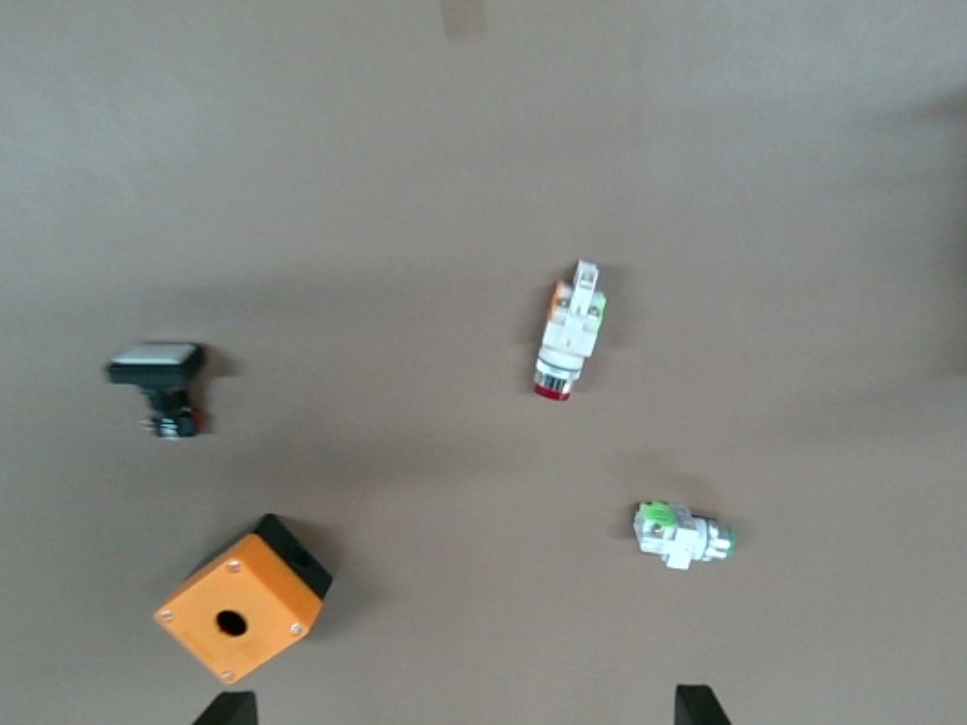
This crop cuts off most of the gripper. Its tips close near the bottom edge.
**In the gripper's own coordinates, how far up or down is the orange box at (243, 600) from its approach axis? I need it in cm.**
6.8 cm down.

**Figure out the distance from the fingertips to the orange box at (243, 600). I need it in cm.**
33.7 cm.

